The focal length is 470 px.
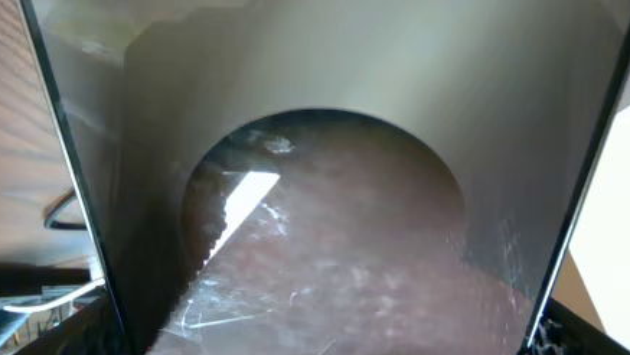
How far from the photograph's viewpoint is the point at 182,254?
8.2 cm

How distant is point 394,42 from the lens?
6.4 centimetres

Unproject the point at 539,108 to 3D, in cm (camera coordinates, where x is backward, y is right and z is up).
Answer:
(-6.9, 3.4, 1.0)

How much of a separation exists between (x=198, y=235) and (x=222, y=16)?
37 mm

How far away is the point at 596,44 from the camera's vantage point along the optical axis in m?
0.065

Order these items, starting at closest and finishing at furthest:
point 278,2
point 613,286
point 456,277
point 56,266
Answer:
1. point 278,2
2. point 456,277
3. point 56,266
4. point 613,286

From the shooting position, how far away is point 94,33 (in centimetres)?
6.5

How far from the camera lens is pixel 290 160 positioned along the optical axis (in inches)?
2.88

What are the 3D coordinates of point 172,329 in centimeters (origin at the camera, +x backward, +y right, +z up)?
(-9.0, -2.7, -2.9)

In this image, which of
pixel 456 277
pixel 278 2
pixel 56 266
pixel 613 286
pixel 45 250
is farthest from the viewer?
pixel 613 286

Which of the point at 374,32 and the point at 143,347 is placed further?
the point at 143,347

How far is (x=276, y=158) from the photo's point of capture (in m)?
0.073

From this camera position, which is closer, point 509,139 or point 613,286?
point 509,139

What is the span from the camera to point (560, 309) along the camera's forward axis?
0.085m

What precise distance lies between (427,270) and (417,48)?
0.039 meters

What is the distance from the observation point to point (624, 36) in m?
0.064

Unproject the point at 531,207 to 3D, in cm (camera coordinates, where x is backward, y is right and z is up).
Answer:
(-7.6, 3.5, -0.5)

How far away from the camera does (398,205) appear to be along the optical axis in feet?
0.252

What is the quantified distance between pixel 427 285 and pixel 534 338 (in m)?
0.024

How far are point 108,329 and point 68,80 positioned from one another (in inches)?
1.79

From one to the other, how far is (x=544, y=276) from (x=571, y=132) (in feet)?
0.090

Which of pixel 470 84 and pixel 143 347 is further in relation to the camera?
pixel 143 347

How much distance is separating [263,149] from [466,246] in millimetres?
38
